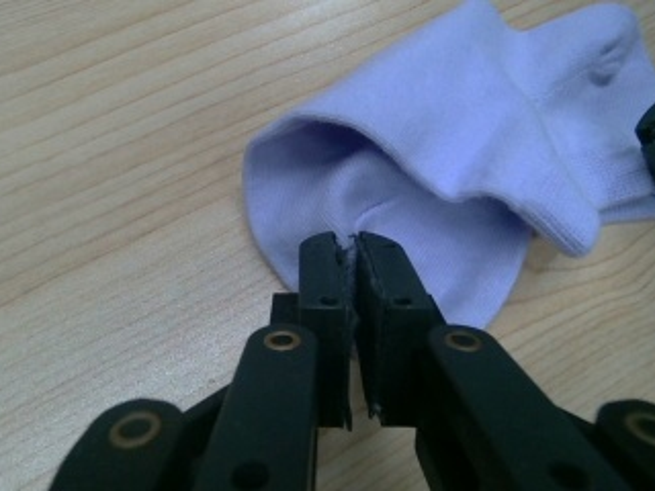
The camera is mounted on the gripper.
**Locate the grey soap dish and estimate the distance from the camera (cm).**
Not in this picture

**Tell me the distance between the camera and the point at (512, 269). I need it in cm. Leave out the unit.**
10.9

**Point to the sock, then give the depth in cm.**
(482, 123), 10.3 cm

